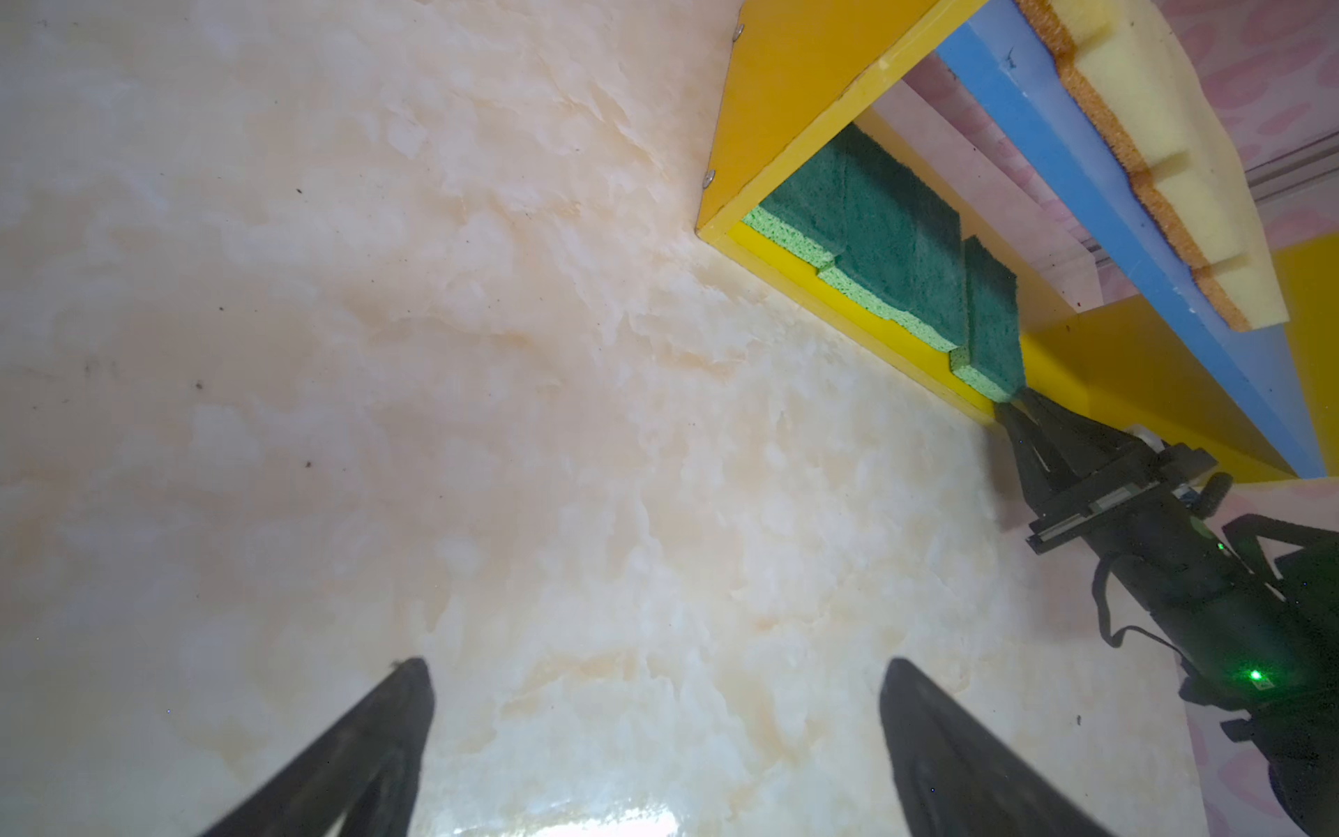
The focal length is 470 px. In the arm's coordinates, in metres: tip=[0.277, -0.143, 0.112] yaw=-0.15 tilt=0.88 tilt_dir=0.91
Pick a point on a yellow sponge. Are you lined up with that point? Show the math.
Yellow sponge: at (1127, 74)
Where the gripper would land if lowered straight down: (507, 627)
Offset right in the image ≈ 0.195 m
Offset up in the image ≈ 0.202 m
Image right, in the arm's axes = (cos(yaw), sin(yaw)) = (cos(-0.15), sin(-0.15)) = (0.989, -0.149)
Image up, in the arm's axes = (-sin(yaw), cos(yaw)) = (0.149, 0.989)
Move = offset right · image right + offset up · image up = 0.195 · (0.989, -0.149) + 0.202 · (0.149, 0.989) = (0.223, 0.171) m
Target = tip + move = (0.277, -0.143) + (0.223, 0.171) = (0.500, 0.028) m
Distance to move = √(0.223² + 0.171²) = 0.281 m
Lined up (within 0.02 m)? 0.281 ≥ 0.02, so no
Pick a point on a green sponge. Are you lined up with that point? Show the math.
Green sponge: at (987, 361)
Where the gripper would land if lowered straight down: (507, 627)
Offset right in the image ≈ 0.342 m
Offset up in the image ≈ 0.157 m
Image right, in the arm's axes = (cos(yaw), sin(yaw)) = (cos(-0.15), sin(-0.15)) = (0.989, -0.149)
Image up, in the arm's axes = (-sin(yaw), cos(yaw)) = (0.149, 0.989)
Move = offset right · image right + offset up · image up = 0.342 · (0.989, -0.149) + 0.157 · (0.149, 0.989) = (0.362, 0.104) m
Target = tip + move = (0.277, -0.143) + (0.362, 0.104) = (0.639, -0.039) m
Distance to move = √(0.362² + 0.104²) = 0.377 m
Lined up (within 0.02 m)? 0.377 ≥ 0.02, so no
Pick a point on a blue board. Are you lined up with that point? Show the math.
Blue board: at (997, 56)
Where the gripper would land if lowered straight down: (507, 627)
Offset right in the image ≈ 0.122 m
Offset up in the image ≈ 0.184 m
Image right, in the arm's axes = (cos(yaw), sin(yaw)) = (cos(-0.15), sin(-0.15)) = (0.989, -0.149)
Image up, in the arm's axes = (-sin(yaw), cos(yaw)) = (0.149, 0.989)
Move = offset right · image right + offset up · image up = 0.122 · (0.989, -0.149) + 0.184 · (0.149, 0.989) = (0.148, 0.164) m
Target = tip + move = (0.277, -0.143) + (0.148, 0.164) = (0.425, 0.021) m
Distance to move = √(0.148² + 0.164²) = 0.221 m
Lined up (within 0.02 m)? 0.221 ≥ 0.02, so no
